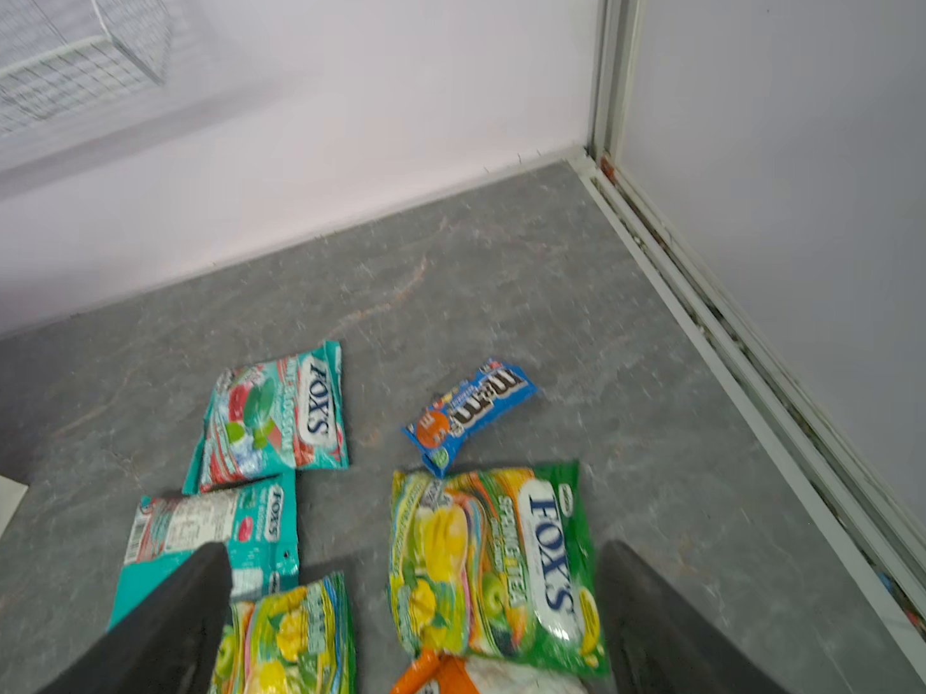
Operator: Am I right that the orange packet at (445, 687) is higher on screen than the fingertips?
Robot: No.
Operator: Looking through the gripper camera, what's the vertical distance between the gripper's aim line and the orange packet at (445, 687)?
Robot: 0.236 m down.
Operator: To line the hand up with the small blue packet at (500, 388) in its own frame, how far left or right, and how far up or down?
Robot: 0.082 m right and 0.131 m down.
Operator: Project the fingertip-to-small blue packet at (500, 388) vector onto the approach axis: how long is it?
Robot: About 0.250 m.
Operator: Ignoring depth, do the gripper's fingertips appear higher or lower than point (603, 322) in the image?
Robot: Lower.
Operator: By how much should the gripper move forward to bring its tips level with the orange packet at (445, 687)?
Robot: About 0.086 m.
